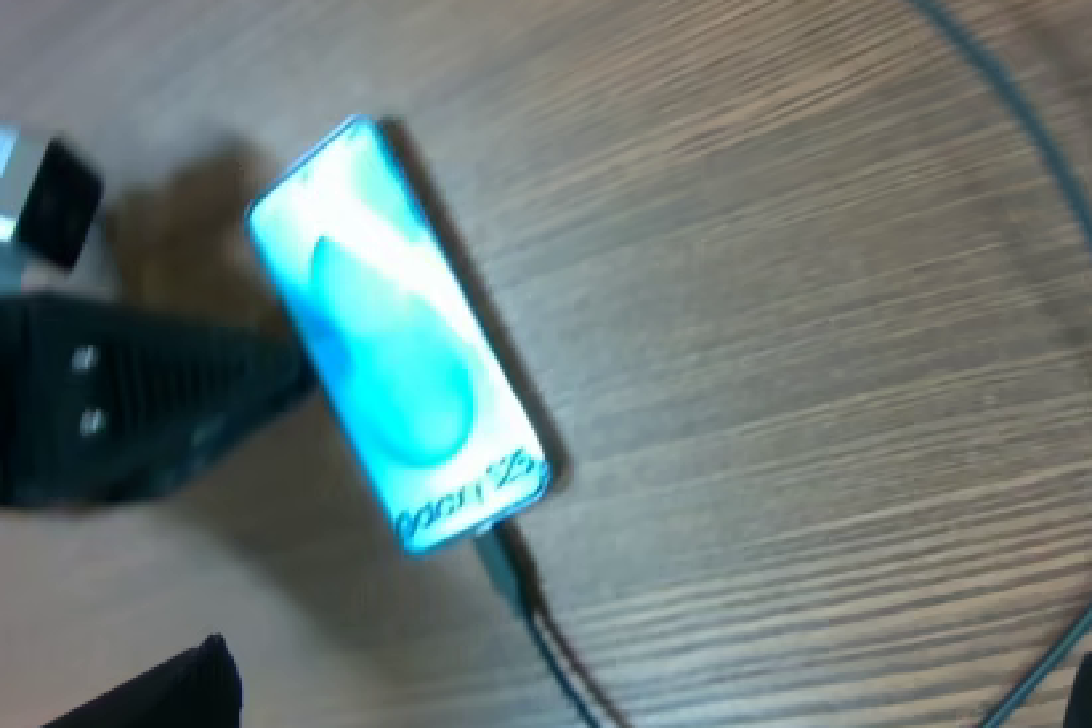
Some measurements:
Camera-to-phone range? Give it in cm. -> It's 29.9 cm away.
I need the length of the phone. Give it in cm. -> It's about 14.7 cm long.
